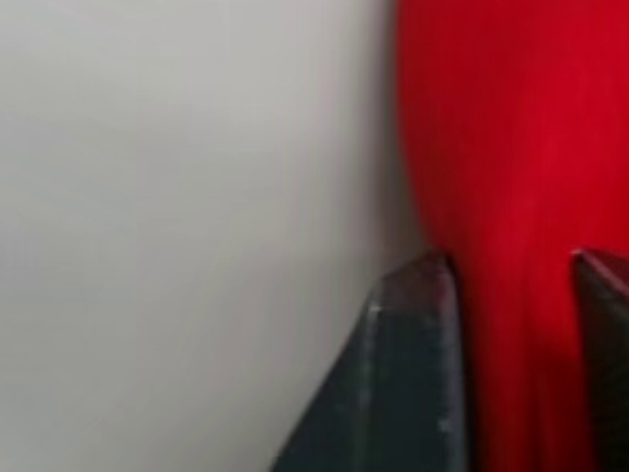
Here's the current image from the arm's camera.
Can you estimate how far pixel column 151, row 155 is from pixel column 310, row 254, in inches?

Roughly 1.0 in

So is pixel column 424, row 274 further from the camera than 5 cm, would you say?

Yes

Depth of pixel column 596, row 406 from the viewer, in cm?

Roughly 7.4 cm

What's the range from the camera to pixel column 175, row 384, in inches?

Roughly 4.1 in

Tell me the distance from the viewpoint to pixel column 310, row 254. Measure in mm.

Roughly 113 mm

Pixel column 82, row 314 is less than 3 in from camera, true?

No

